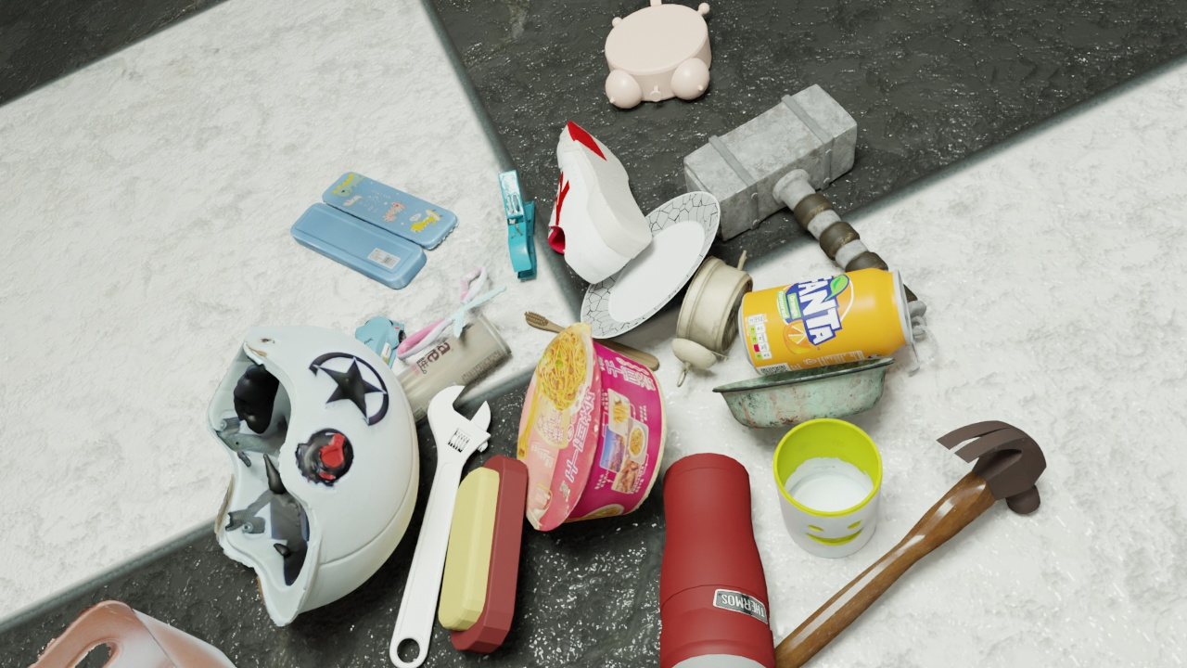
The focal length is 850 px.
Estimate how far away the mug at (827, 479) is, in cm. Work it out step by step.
Edge pixels: (829, 418), (829, 558)
Real span parallel to the image plane: about 11.5 cm
Apparent span = 558 - 418 = 140 px
Depth = focal length * real span / apparent span = 850 * 11.5 / 140 = 69.8 cm
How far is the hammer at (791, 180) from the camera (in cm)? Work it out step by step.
Edge pixels: (749, 121), (919, 365)
Real span parallel to the image plane: about 30.0 cm
Apparent span = sqrt((919 - 749)^2 + (365 - 121)^2) = 297 px
Depth = focal length * real span / apparent span = 850 * 30.0 / 297 = 85.9 cm
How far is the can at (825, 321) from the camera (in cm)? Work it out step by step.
Edge pixels: (740, 331), (907, 304)
Real span parallel to the image plane: about 15.5 cm
Apparent span = sqrt((907 - 740)^2 + (331 - 304)^2) = 169 px
Depth = focal length * real span / apparent span = 850 * 15.5 / 169 = 78.0 cm
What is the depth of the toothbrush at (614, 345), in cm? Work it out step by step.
Edge pixels: (524, 316), (659, 364)
Real span parallel to the image plane: about 15.1 cm
Apparent span = sqrt((659 - 524)^2 + (364 - 316)^2) = 143 px
Depth = focal length * real span / apparent span = 850 * 15.1 / 143 = 89.8 cm
